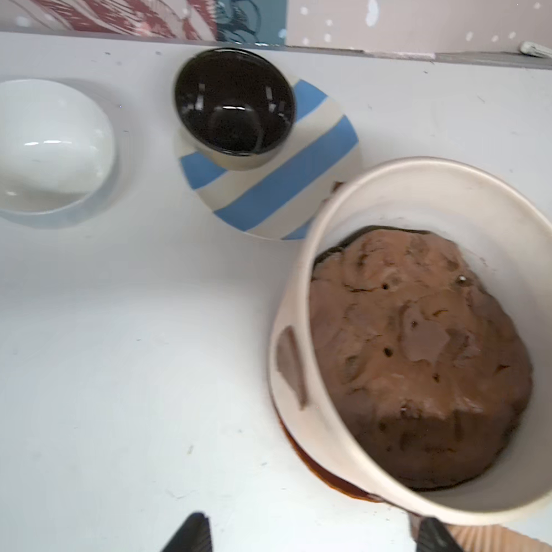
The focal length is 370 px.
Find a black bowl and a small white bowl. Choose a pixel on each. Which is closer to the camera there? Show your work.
Black bowl: at (233, 90), depth ≈ 37.6 cm
Small white bowl: at (34, 151), depth ≈ 33.5 cm
Comparison: 33.5 < 37.6
Closer to the camera: small white bowl
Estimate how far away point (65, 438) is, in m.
0.303
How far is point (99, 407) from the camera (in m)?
0.314
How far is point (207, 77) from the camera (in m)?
0.361
